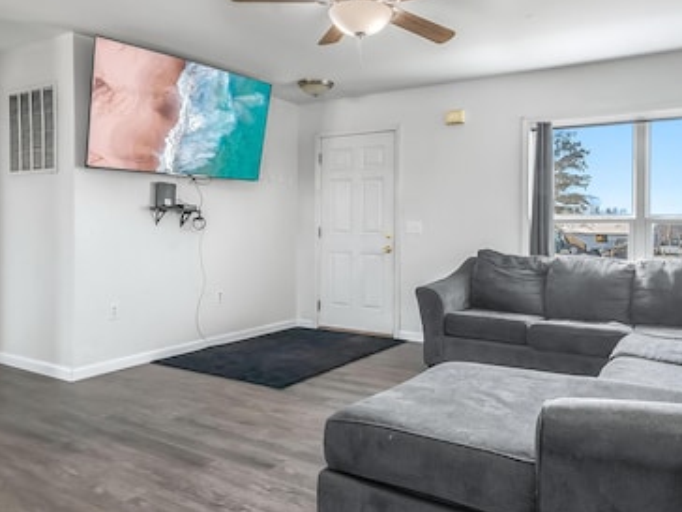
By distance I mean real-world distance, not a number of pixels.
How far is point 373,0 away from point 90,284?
9.79 ft

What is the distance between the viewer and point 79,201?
4.17 metres

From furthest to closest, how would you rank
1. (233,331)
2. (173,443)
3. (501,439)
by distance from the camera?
(233,331)
(173,443)
(501,439)

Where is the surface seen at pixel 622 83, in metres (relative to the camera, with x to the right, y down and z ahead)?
(2.32, -1.41, 4.10)

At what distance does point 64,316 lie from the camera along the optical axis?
13.9 ft

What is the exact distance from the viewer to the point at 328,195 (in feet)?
19.3

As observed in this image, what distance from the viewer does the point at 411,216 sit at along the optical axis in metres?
5.26

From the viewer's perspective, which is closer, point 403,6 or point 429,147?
point 403,6

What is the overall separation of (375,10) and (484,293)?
2455mm

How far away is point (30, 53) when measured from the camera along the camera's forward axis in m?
4.41

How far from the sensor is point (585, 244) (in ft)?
14.7

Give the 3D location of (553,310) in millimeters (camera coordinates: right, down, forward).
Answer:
(1636, 416, 3919)

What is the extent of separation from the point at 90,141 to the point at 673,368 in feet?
13.0

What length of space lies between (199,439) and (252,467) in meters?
0.50

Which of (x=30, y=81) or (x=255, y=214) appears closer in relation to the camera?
(x=30, y=81)

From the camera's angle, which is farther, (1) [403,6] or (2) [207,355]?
(2) [207,355]

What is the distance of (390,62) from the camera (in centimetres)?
441

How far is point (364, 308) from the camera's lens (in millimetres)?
5636

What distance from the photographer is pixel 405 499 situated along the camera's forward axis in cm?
162

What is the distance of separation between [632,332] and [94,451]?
10.4 ft

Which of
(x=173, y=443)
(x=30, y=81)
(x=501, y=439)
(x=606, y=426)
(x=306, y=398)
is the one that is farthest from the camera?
(x=30, y=81)

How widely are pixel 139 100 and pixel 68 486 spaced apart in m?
2.81

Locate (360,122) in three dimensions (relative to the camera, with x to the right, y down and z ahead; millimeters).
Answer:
(233, -1395, 5575)
